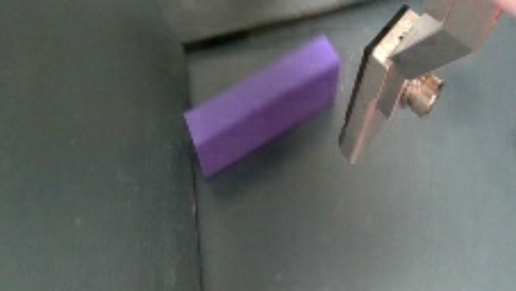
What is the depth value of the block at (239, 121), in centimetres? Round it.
21 centimetres.
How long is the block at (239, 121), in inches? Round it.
4 inches.
